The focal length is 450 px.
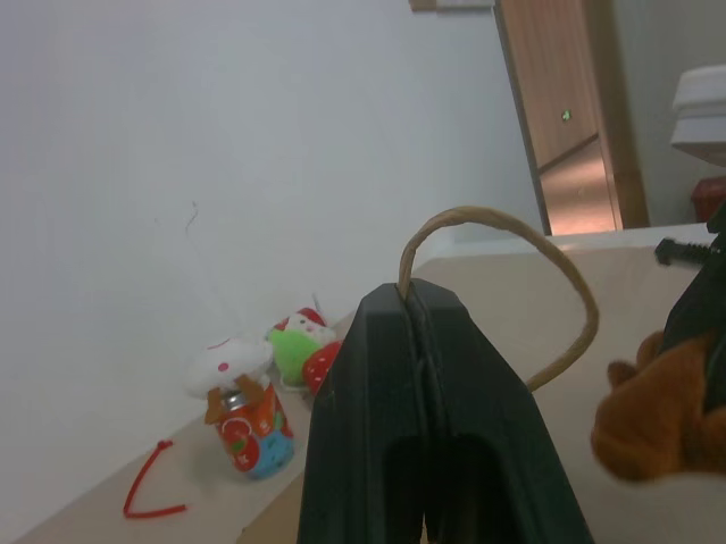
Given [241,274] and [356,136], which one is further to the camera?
[356,136]

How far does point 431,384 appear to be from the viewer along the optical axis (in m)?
0.063

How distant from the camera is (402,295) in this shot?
0.085 m

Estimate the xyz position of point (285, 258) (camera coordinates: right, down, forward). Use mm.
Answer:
(-122, -22, 710)

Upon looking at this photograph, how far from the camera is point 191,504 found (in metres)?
0.431

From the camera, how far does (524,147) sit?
120.9 cm

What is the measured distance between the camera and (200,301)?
0.616m

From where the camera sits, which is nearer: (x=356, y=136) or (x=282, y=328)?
(x=282, y=328)

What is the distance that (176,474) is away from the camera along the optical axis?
0.490m

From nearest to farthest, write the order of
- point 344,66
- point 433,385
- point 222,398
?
point 433,385 → point 222,398 → point 344,66

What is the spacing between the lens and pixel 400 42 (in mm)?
899

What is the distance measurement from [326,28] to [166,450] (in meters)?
0.722

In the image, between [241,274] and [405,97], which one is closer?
[241,274]

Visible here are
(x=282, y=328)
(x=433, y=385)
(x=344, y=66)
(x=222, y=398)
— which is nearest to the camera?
(x=433, y=385)

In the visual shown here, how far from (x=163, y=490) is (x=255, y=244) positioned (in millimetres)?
346

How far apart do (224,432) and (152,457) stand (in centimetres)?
18.7

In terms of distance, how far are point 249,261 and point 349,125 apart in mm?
326

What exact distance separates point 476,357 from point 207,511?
43.8 centimetres

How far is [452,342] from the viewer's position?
6.9 centimetres

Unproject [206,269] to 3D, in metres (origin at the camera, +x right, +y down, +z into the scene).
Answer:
(-0.218, -0.004, 0.624)

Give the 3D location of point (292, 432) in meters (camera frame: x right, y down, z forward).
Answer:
(-0.071, 0.162, 0.452)

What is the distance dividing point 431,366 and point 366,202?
777 millimetres

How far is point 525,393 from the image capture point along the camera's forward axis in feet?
0.212
